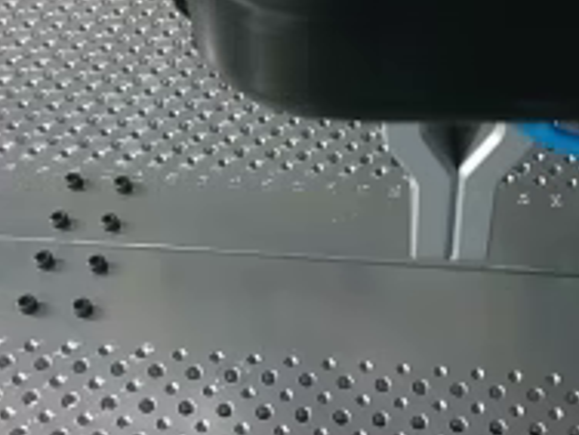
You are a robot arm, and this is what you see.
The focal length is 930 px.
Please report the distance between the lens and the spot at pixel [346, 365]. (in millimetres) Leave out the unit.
501
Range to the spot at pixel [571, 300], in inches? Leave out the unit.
20
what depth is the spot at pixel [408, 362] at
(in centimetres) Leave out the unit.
50
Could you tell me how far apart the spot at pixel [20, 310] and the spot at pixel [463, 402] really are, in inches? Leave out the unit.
10
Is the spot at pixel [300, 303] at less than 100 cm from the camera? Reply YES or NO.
YES
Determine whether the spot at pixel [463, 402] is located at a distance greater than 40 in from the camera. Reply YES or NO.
NO
